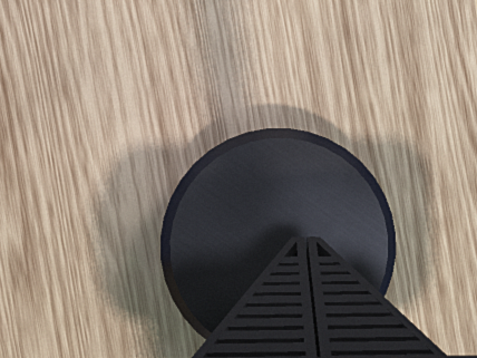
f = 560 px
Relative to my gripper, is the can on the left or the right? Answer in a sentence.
To center on the can, the arm must translate left.

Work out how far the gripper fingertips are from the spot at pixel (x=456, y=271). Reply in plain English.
Straight-line range from the fingertips to the spot at pixel (x=456, y=271): 10.1 centimeters.

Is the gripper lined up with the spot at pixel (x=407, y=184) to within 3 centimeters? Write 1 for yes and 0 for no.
0

